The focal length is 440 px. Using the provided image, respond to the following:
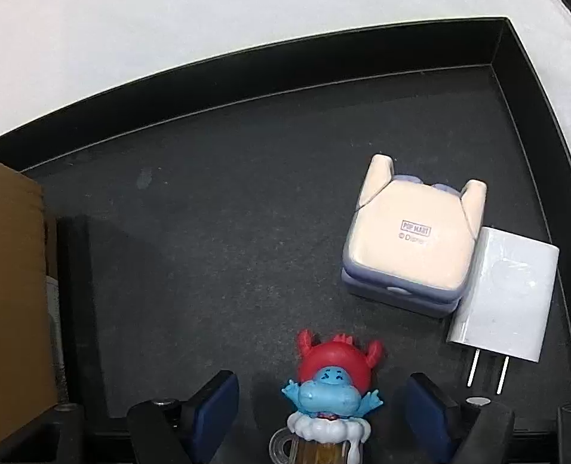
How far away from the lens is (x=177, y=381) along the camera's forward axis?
0.610ft

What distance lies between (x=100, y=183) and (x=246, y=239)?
0.096m

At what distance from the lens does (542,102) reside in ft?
0.535

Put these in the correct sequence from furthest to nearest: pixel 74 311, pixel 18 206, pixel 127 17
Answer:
pixel 127 17, pixel 74 311, pixel 18 206

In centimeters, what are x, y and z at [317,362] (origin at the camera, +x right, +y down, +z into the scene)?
(1.0, 4.2, 14.0)

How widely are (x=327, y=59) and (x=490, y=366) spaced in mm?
159

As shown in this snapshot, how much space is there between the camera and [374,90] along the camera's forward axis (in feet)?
0.700

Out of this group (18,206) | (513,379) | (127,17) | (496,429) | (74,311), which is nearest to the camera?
(496,429)

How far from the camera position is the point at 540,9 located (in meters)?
0.216

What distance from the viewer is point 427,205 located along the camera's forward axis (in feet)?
0.476

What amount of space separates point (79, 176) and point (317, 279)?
0.152m

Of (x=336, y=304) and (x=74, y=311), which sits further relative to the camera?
(x=74, y=311)

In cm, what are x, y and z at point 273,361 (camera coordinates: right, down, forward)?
(-0.5, 5.4, 18.0)

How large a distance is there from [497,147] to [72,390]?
0.239 m

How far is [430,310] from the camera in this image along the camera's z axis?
15.9cm

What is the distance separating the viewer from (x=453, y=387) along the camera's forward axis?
0.161 meters

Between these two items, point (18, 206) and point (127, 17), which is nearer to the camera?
point (18, 206)

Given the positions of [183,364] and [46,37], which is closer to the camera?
[183,364]

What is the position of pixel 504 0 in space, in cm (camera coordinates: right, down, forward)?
(13.0, -14.7, 22.4)

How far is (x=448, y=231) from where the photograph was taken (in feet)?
0.461

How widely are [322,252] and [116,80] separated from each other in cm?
18.1

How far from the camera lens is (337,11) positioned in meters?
0.243

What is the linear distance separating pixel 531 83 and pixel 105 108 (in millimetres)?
210
